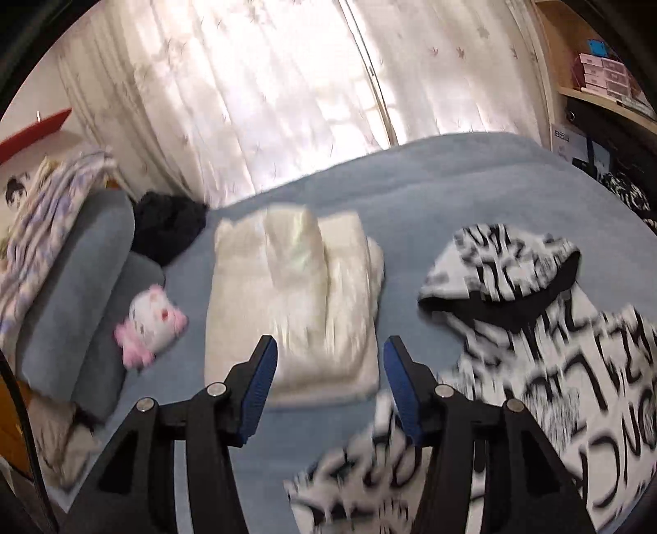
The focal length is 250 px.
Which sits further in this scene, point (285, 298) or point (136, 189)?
point (136, 189)

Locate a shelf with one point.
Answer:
[607, 104]

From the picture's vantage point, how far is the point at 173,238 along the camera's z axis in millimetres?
924

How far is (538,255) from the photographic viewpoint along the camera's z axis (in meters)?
0.350

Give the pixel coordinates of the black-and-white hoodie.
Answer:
(546, 349)

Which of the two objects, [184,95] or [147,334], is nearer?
[147,334]

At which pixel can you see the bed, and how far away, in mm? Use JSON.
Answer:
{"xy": [431, 181], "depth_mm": 675}

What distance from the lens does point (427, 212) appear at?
1.876ft

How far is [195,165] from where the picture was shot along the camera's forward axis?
1.055m

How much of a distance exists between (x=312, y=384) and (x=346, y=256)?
0.629 feet

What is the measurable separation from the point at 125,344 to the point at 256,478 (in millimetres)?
490

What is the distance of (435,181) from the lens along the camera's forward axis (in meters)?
0.665

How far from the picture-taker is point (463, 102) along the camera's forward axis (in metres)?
0.847

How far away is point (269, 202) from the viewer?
38.71 inches

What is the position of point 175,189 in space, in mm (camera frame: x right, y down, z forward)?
(-813, -475, 1132)

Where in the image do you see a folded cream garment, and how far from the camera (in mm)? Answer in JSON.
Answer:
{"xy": [296, 300], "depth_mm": 319}

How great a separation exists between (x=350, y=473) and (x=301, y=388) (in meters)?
0.133

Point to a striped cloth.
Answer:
(45, 230)

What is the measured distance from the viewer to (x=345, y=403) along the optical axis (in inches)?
12.86

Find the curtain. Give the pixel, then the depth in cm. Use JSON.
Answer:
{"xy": [255, 90], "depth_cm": 85.0}

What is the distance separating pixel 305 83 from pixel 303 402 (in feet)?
3.696

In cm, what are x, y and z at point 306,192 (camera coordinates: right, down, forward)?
(-7.5, -32.5, 92.2)

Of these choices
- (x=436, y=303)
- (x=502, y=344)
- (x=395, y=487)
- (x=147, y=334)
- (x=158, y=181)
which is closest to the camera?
(x=395, y=487)
